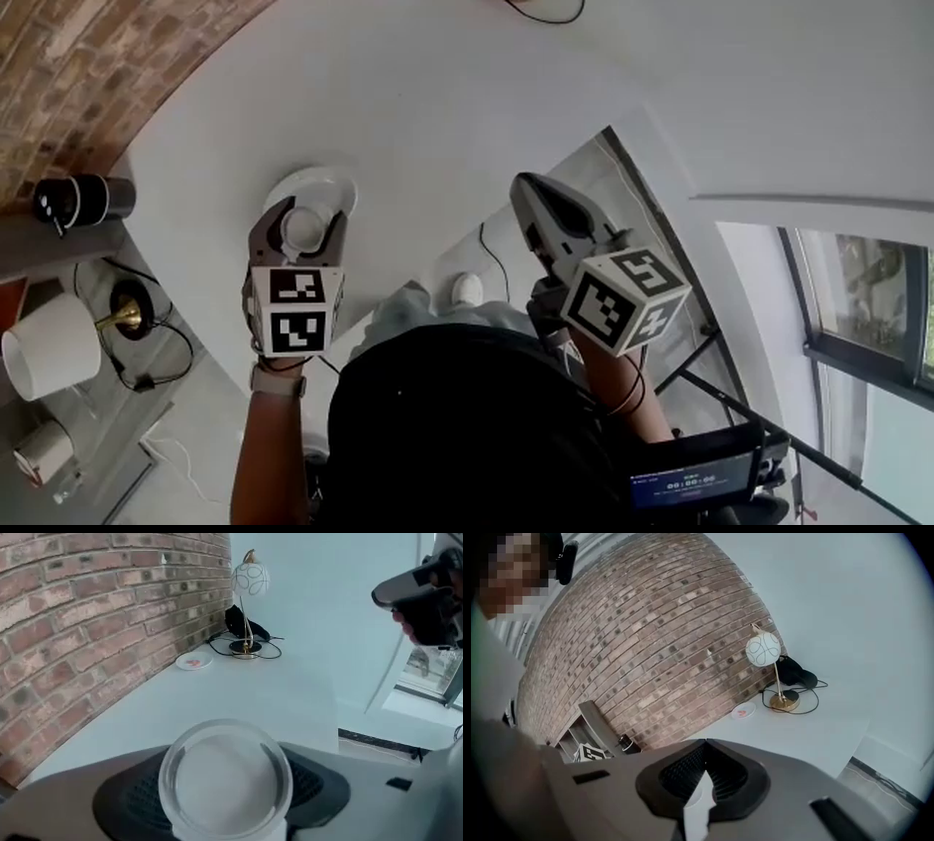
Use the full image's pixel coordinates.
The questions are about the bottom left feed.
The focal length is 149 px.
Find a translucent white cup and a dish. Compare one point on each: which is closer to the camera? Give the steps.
Translucent white cup: at (224, 782), depth ≈ 8.7 cm
Dish: at (192, 661), depth ≈ 59.5 cm
Comparison: 8.7 < 59.5
Closer to the camera: translucent white cup
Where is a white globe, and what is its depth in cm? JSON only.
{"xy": [250, 578], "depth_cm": 41.1}
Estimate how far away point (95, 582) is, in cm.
27.4
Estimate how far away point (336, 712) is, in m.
0.346
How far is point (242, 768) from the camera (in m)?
0.092
